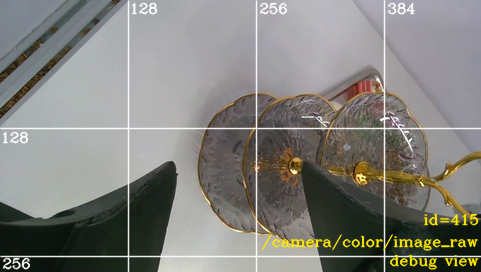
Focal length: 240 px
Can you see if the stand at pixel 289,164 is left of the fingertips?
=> nope
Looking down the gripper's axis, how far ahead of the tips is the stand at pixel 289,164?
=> 2.8 in
